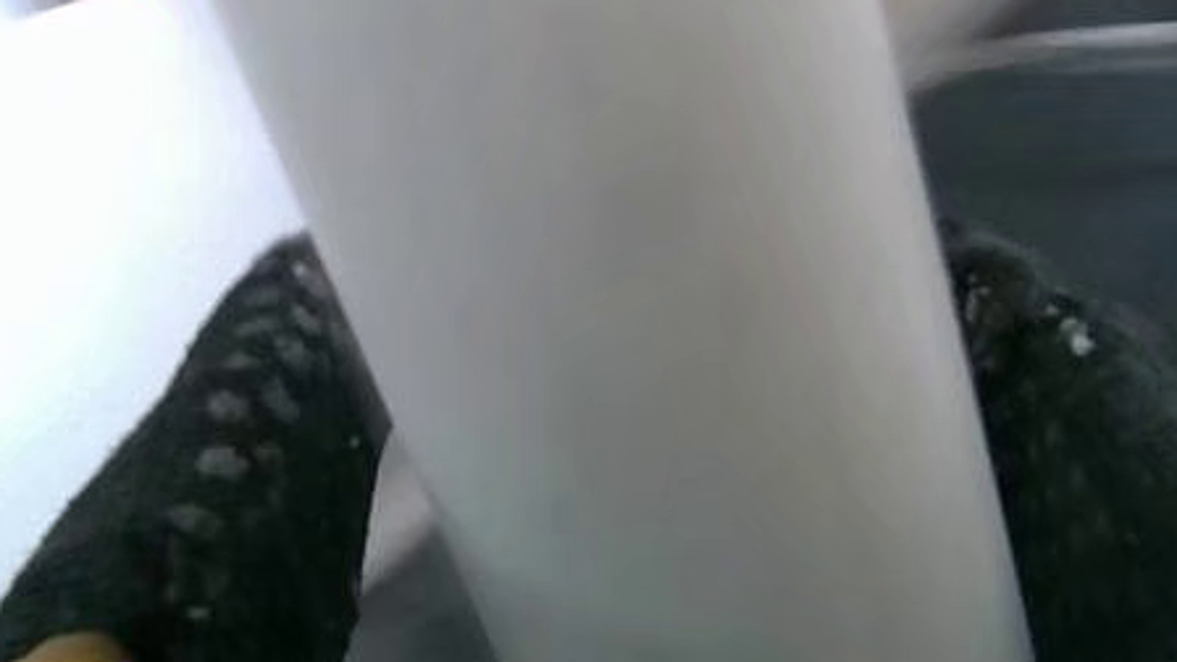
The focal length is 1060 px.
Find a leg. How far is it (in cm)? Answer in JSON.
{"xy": [576, 174], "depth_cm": 5.6}
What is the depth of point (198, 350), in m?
0.073
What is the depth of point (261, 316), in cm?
7.4
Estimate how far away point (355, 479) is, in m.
0.072
